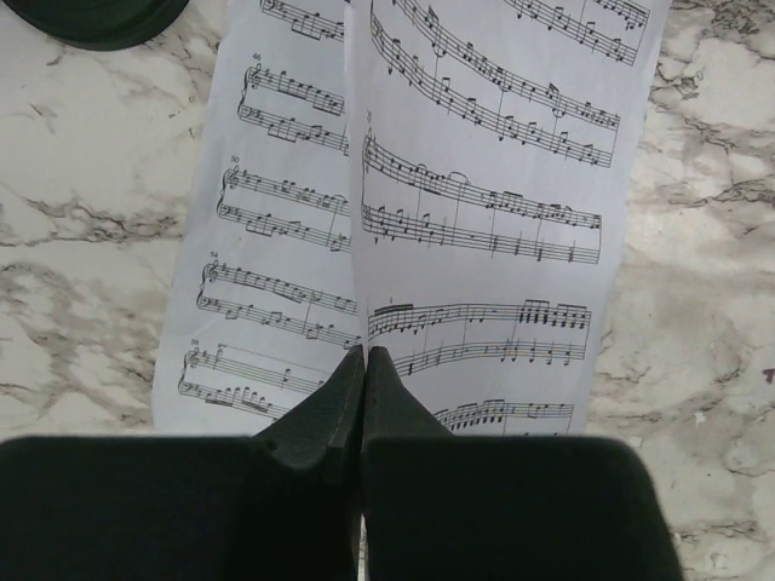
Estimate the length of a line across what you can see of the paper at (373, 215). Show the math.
Actual size ~ 23.5 cm
Endpoints: (188, 215), (622, 217)
Size in pixels = sqrt((622 - 188)**2 + (217 - 215)**2) = 434 px
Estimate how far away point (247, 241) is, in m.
0.258
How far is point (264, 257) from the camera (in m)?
0.260
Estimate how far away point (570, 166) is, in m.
0.248
